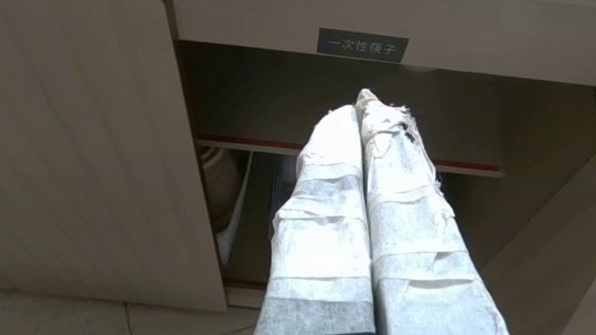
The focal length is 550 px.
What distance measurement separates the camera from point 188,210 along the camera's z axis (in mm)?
683

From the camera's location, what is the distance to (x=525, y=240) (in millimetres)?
680

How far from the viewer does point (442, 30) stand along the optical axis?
39.2 centimetres

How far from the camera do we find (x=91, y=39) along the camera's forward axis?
0.42 m

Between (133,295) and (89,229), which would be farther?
(133,295)

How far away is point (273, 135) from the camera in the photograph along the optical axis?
2.542 feet

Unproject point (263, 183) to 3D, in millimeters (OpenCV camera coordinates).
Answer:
(-69, 32, 1111)

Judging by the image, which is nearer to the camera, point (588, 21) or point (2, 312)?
point (588, 21)

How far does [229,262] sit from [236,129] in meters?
0.39

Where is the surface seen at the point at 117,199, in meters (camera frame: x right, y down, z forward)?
(-0.218, 0.039, 0.672)

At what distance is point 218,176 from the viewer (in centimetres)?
85.9

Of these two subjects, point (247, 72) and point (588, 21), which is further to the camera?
point (247, 72)

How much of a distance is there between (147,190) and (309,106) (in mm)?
272

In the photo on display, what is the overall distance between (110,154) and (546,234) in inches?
19.36

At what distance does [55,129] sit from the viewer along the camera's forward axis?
53.7 centimetres

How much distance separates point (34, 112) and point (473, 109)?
0.58 m

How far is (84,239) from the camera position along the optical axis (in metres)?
0.81
